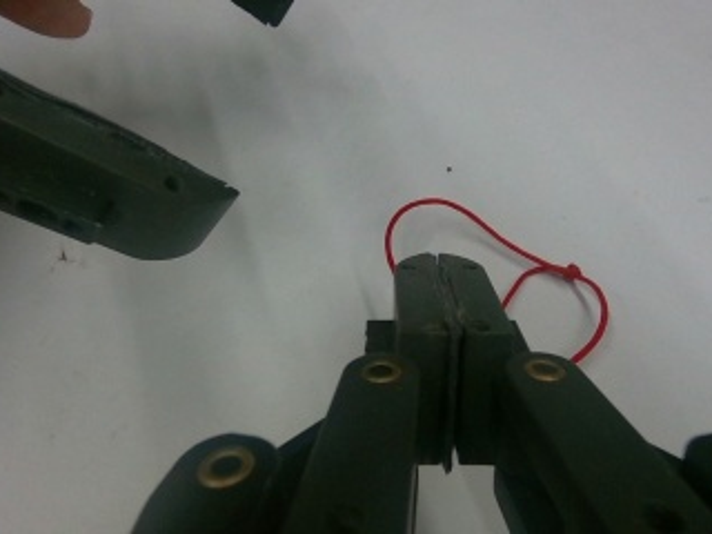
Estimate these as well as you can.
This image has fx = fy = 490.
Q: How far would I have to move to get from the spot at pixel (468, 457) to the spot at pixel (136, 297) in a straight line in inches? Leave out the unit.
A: 4.2
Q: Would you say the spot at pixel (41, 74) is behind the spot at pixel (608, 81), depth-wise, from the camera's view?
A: Yes.
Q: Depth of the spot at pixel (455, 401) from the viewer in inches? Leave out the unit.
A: 3.1
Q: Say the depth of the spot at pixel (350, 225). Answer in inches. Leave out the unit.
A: 5.8
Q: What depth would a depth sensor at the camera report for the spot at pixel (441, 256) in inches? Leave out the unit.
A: 4.1
